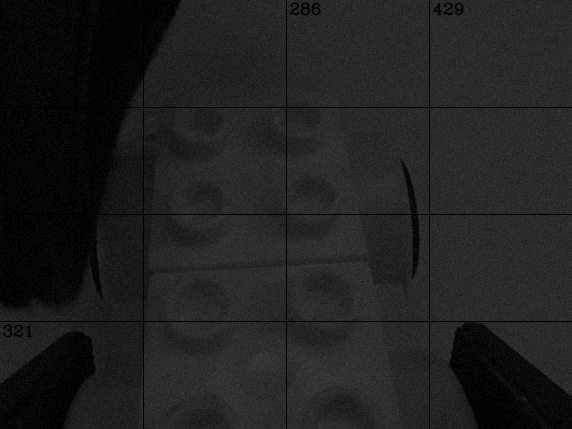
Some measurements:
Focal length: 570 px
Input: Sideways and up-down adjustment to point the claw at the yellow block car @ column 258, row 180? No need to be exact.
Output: 0 centimetres to the left / 3 centimetres up.
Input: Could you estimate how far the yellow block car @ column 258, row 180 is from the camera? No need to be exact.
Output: 9 centimetres.
